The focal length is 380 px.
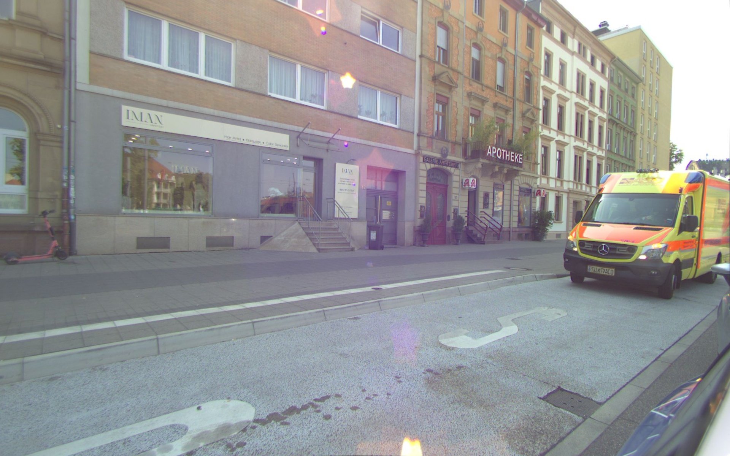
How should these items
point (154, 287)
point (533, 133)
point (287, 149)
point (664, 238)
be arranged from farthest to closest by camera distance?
point (533, 133), point (287, 149), point (664, 238), point (154, 287)

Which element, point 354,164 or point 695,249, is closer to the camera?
point 695,249

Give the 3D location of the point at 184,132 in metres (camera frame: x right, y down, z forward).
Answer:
(-5.52, -2.79, 11.91)

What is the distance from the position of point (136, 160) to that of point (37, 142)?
20.8ft

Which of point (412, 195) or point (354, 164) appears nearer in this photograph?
point (354, 164)

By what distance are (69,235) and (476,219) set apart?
19.2 meters

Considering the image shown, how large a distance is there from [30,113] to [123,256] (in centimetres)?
421

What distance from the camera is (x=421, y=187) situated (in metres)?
18.9

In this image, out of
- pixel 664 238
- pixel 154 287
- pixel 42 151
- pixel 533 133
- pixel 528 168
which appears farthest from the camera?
pixel 528 168

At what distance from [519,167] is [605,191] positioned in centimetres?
1524

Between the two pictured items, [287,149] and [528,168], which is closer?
[287,149]

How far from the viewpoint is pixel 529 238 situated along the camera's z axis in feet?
85.2

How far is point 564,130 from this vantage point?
2968 centimetres

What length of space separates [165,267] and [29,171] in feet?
16.4

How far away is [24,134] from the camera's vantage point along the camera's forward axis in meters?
9.84

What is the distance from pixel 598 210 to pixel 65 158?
46.3 feet

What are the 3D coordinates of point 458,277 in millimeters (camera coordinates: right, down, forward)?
(2042, 1080, 7819)

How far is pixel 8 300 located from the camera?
5.43 meters

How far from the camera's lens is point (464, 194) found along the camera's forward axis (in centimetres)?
2138

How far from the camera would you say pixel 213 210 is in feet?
41.1

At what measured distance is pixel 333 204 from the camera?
1560cm

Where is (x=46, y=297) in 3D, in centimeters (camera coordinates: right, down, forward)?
(-473, 108, 570)

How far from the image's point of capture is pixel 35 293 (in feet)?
19.2
